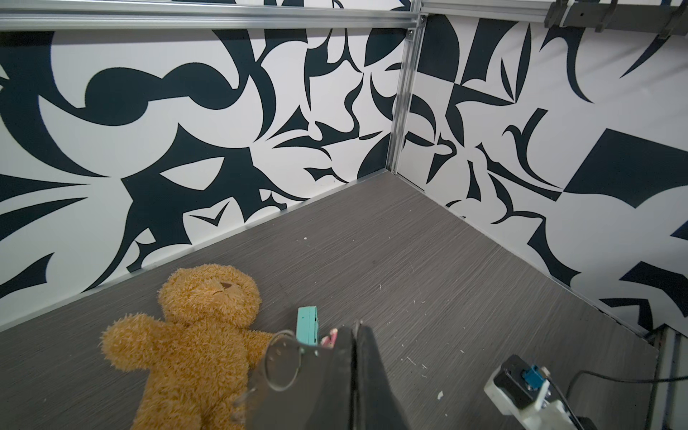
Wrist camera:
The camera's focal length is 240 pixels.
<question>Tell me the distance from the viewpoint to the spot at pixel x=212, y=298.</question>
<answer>roughly 34.4 centimeters</answer>
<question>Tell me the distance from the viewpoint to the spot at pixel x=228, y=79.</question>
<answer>roughly 46.5 centimeters</answer>
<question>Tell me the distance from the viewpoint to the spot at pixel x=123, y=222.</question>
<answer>roughly 46.7 centimeters</answer>
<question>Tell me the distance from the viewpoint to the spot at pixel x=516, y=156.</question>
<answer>roughly 58.2 centimeters</answer>
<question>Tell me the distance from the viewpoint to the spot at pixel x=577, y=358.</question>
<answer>roughly 42.0 centimeters</answer>
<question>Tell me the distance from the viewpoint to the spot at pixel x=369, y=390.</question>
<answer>roughly 6.4 centimeters</answer>
